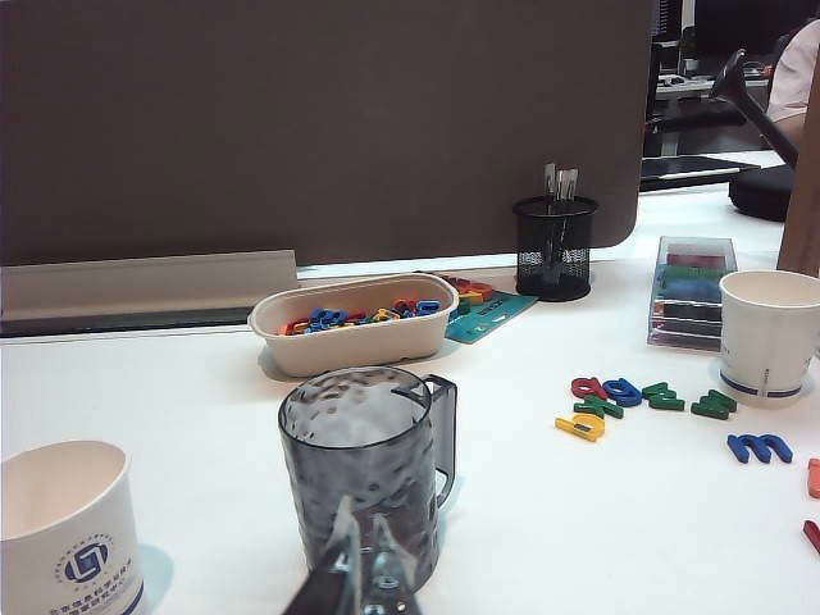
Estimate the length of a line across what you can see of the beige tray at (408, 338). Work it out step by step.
Physical size ~ 16.6 cm
Edges: (264, 338), (455, 307)
Apparent size = sqrt((455 - 264)**2 + (338 - 307)**2) = 193 px
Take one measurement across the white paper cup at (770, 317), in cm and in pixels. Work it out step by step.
Physical size ~ 9.4 cm
Edges: (770, 270), (770, 396)
Apparent size = 396 - 270 = 126 px
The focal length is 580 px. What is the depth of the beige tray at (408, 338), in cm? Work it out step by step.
Depth = focal length * physical size / apparent size = 580 * 16.6 / 193 = 49.9 cm
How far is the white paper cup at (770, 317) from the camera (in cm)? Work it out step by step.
Depth = focal length * physical size / apparent size = 580 * 9.4 / 126 = 43.3 cm
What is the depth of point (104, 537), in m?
0.26
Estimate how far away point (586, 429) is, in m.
0.41
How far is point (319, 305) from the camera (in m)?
0.58
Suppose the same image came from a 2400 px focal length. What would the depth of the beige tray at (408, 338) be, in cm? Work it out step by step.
Depth = focal length * physical size / apparent size = 2400 * 16.6 / 193 = 206.4 cm
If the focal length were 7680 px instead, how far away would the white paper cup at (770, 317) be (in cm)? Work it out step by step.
Depth = focal length * physical size / apparent size = 7680 * 9.4 / 126 = 573.0 cm
